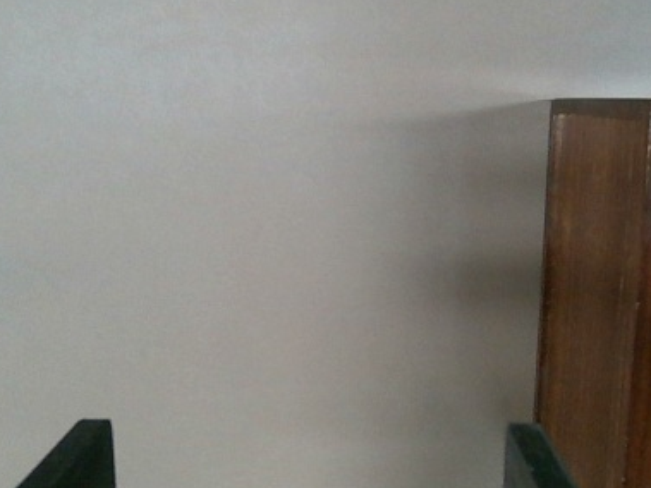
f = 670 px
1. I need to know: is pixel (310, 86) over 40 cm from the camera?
yes
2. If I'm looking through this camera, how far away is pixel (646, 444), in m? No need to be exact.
0.38 m
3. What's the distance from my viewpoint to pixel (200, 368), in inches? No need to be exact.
25 in
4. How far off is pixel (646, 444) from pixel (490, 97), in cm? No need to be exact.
30 cm
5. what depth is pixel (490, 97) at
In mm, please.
554 mm
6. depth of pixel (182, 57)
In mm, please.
567 mm
